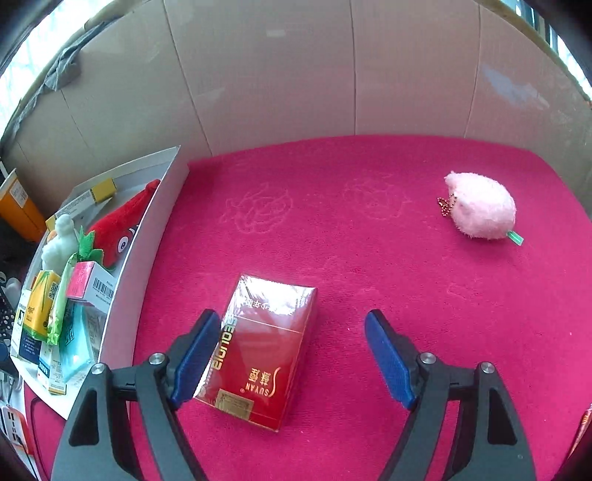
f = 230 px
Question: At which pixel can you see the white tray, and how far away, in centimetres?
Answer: (148, 237), 17.3cm

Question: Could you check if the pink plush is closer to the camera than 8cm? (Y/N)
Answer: N

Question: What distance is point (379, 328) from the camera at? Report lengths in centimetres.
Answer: 9.7cm

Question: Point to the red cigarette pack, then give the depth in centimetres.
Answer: (259, 351), 11.0cm

